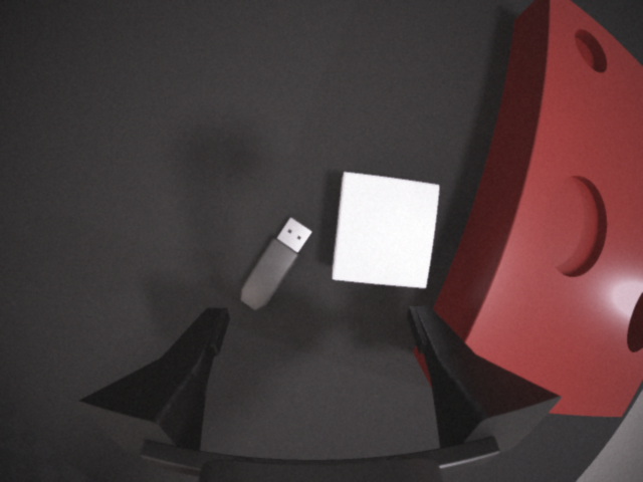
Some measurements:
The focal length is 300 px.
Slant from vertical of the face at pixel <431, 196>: 89°
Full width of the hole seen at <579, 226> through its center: 0.046 meters
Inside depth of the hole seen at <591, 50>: 0.010 meters
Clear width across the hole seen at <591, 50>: 0.026 meters
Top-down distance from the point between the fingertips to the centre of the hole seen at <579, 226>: 0.122 meters
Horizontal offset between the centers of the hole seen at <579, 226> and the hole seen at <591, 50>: 0.098 meters
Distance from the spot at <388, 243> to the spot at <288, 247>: 0.046 meters
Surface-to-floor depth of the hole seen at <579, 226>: 0.006 meters
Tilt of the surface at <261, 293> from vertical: 90°
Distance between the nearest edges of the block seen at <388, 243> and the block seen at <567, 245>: 0.019 meters
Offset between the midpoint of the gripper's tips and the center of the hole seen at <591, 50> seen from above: 0.194 meters
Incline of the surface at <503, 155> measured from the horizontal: 90°
